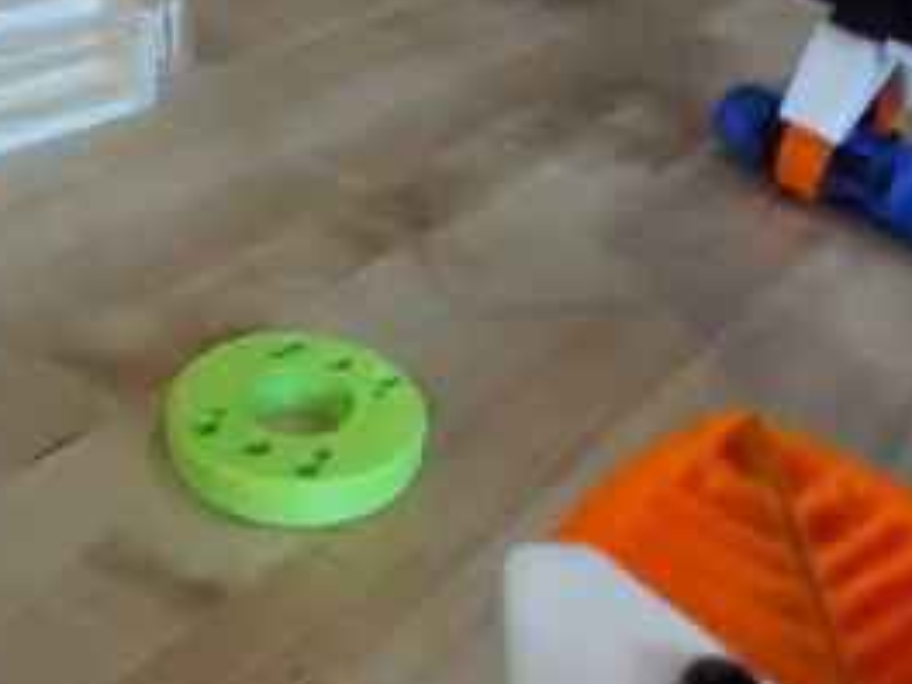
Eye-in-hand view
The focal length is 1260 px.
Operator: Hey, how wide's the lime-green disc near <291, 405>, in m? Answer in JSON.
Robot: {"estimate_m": 0.089}
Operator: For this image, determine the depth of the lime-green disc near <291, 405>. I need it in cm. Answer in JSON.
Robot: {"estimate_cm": 45.3}
